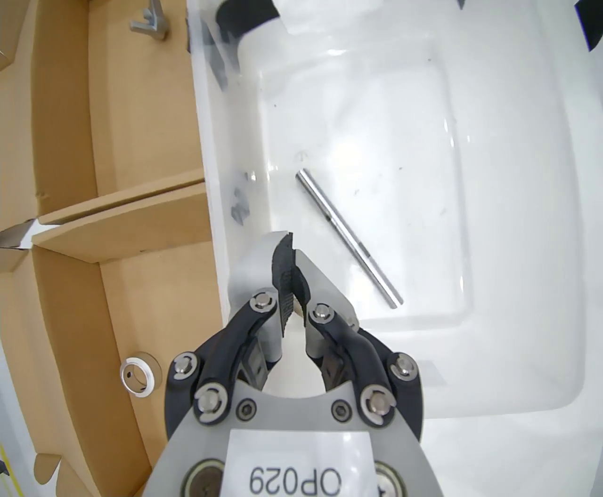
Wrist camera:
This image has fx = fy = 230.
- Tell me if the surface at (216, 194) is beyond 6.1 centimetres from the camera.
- yes
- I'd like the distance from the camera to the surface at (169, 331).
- 24.9 centimetres
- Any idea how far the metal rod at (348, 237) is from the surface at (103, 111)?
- 32.3 centimetres
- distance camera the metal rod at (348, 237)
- 21.2 centimetres
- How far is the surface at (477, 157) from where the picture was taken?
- 19.0 centimetres
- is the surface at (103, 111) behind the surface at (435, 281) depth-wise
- yes
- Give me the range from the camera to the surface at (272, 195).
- 22.2 centimetres
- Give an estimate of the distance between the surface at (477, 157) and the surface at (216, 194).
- 22.1 centimetres
